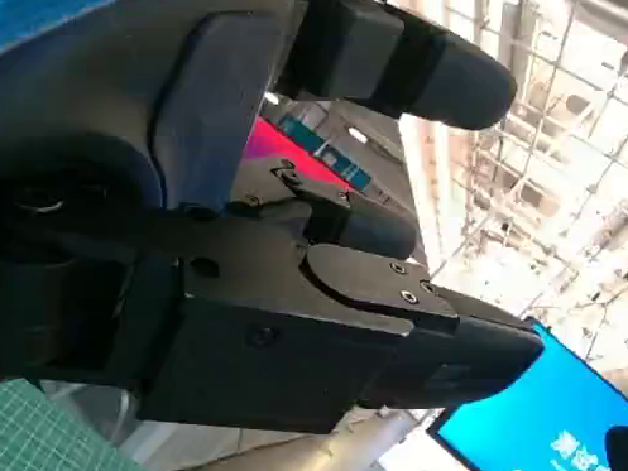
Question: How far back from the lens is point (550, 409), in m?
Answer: Point (550, 409) sits about 1.046m away.

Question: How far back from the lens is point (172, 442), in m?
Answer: Point (172, 442) sits about 1.524m away.

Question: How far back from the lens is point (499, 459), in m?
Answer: Point (499, 459) sits about 1.017m away.

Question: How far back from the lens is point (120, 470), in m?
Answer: Point (120, 470) sits about 0.414m away.

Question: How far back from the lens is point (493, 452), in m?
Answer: Point (493, 452) sits about 1.016m away.

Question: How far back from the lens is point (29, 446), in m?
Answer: Point (29, 446) sits about 0.347m away.

